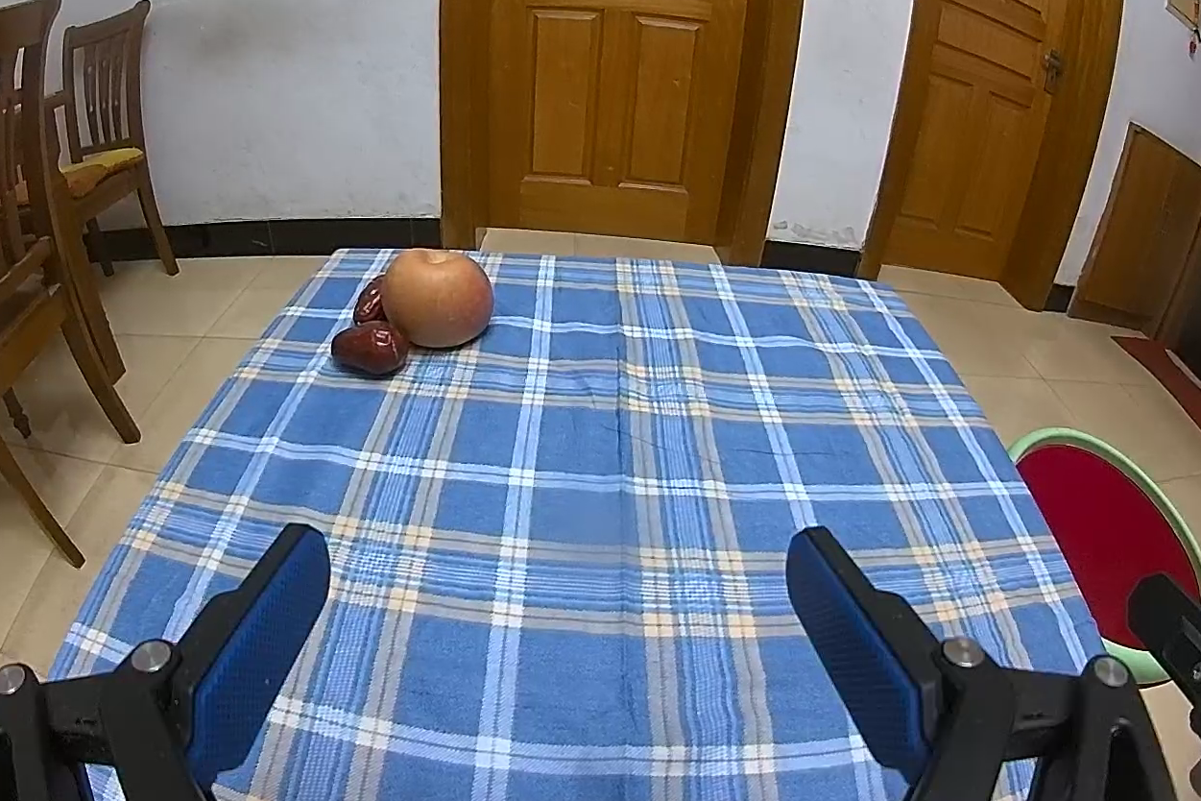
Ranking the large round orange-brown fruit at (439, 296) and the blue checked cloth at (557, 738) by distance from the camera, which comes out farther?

The large round orange-brown fruit.

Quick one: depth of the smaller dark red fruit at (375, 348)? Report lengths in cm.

Around 36.4 cm.

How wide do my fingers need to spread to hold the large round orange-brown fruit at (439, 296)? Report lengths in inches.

Around 3.0 in.

